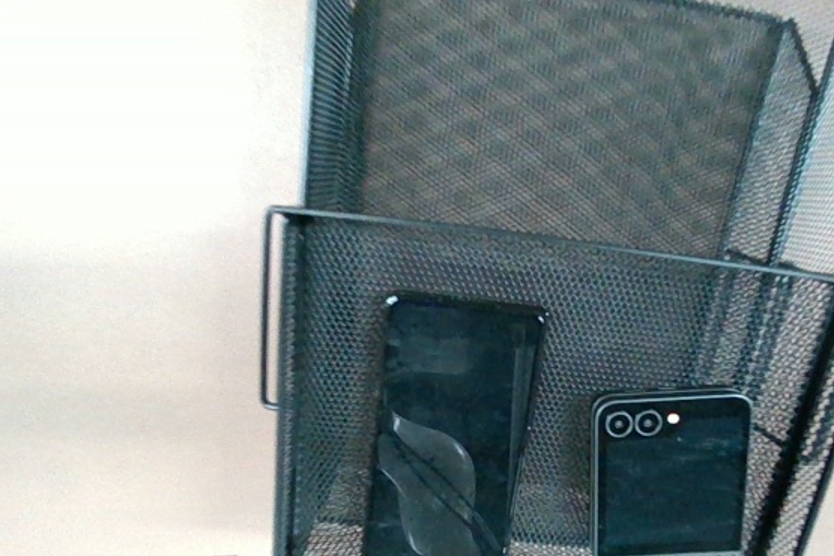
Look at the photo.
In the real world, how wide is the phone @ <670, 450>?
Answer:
Close to 73 mm.
